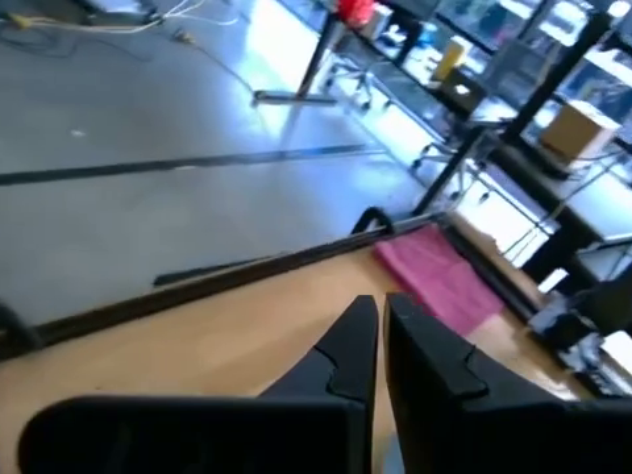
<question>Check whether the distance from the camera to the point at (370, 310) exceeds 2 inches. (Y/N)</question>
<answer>Y</answer>
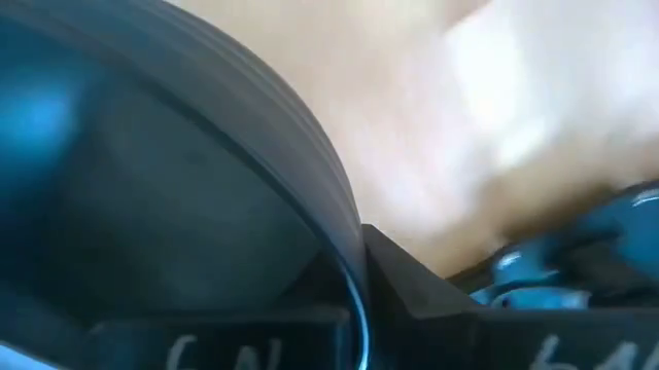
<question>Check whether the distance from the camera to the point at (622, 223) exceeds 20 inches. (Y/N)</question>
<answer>N</answer>
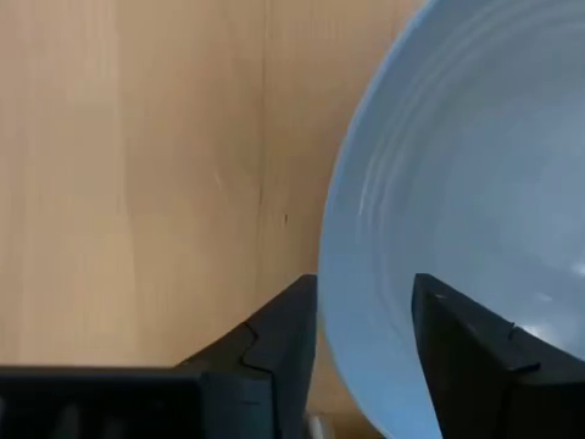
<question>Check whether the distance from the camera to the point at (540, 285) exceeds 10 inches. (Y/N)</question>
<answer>N</answer>
